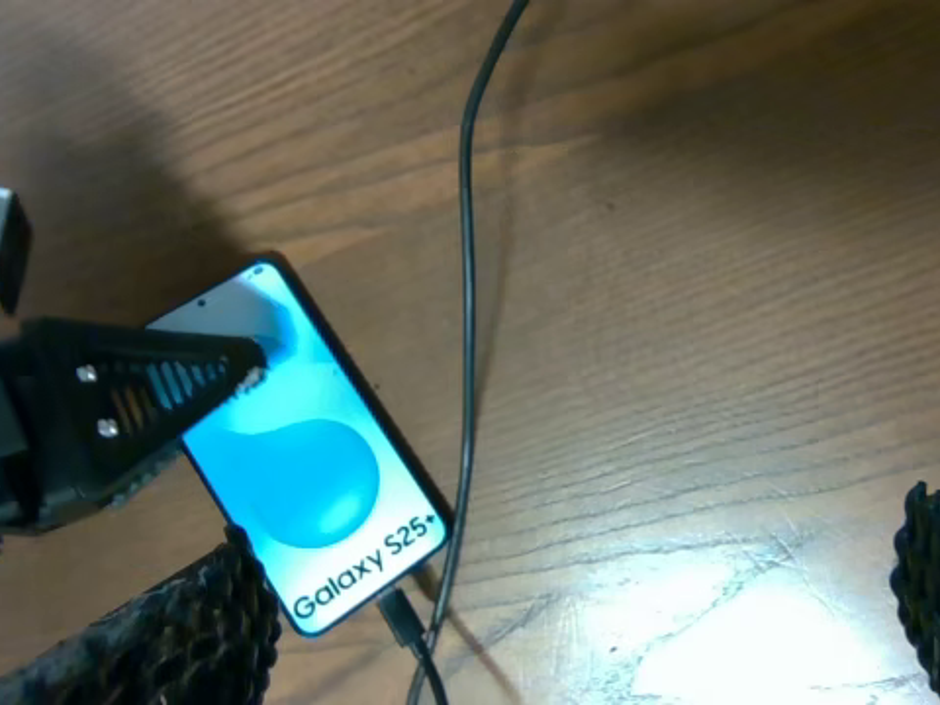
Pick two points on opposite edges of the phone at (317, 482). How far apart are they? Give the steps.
True size ≈ 15.9 cm
Edges: (202, 294), (382, 588)
Size in pixels = √((382 − 202)² + (588 − 294)²) = 345 px
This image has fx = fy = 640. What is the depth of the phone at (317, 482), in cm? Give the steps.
Depth = focal length × true size ÷ size in pixels = 640 × 15.9 ÷ 345 = 29.5 cm
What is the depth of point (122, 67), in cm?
32.0
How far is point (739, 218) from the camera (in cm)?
25.4
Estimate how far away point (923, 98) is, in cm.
23.8
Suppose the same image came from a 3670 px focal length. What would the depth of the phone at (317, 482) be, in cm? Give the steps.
Depth = focal length × true size ÷ size in pixels = 3670 × 15.9 ÷ 345 = 169.1 cm
